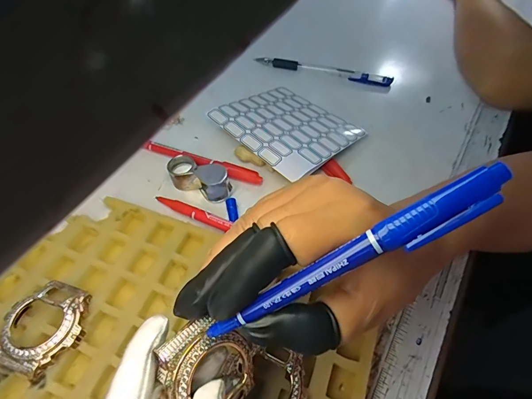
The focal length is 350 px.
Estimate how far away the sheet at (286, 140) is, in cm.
34.1
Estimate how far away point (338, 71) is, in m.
0.403
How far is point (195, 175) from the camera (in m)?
0.288
